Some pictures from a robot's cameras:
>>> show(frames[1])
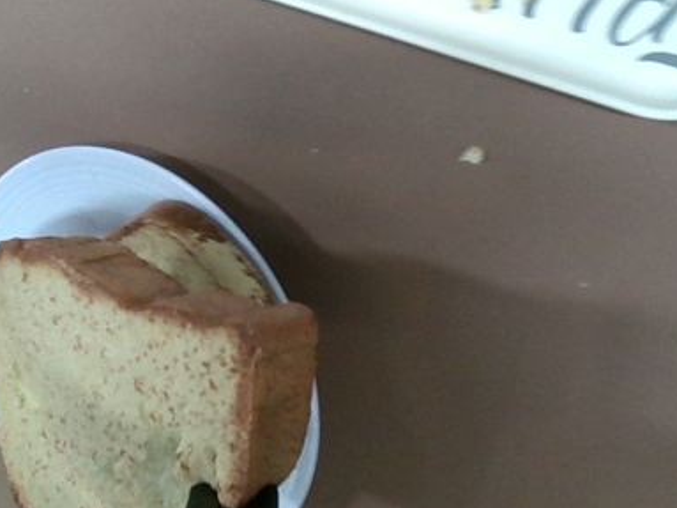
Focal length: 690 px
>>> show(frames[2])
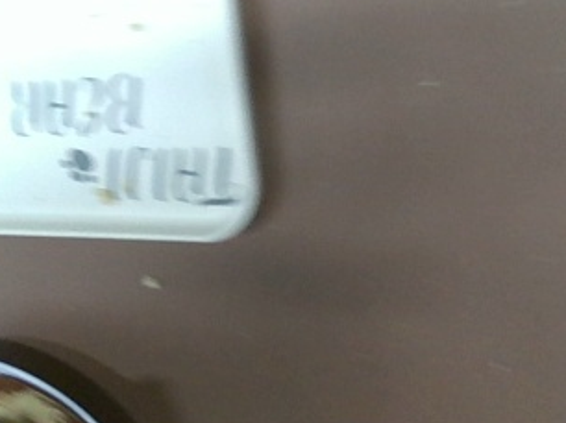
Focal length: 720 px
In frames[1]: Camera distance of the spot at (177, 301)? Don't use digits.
one hundred sixty-eight millimetres
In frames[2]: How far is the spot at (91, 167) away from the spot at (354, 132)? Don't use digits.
one hundred fifty millimetres
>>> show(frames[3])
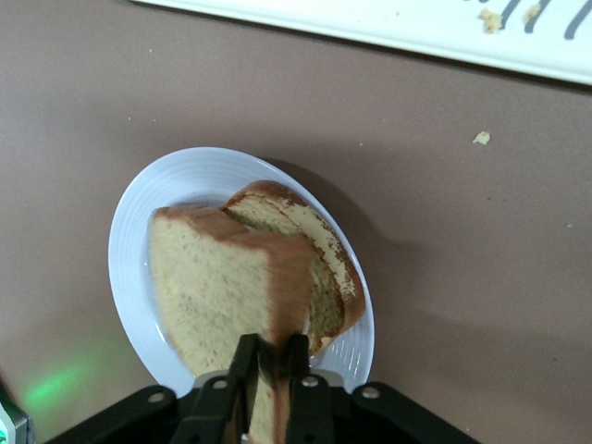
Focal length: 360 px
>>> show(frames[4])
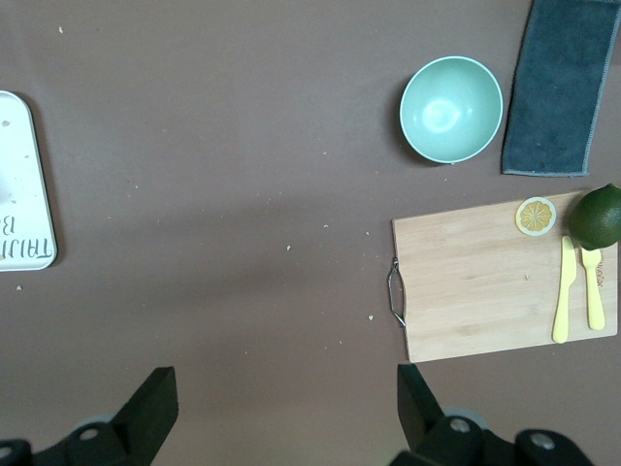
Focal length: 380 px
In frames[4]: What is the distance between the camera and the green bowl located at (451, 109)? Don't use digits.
five hundred twenty-four millimetres
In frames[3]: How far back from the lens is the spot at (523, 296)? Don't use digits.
one hundred ninety-eight millimetres
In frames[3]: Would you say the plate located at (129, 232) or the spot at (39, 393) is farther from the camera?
the spot at (39, 393)
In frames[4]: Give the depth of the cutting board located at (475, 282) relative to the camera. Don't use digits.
five hundred seventy-four millimetres
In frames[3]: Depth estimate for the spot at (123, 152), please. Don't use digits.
two hundred ninety-nine millimetres
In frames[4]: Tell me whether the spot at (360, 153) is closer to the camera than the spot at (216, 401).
yes
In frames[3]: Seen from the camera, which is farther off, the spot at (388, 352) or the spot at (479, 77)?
the spot at (388, 352)
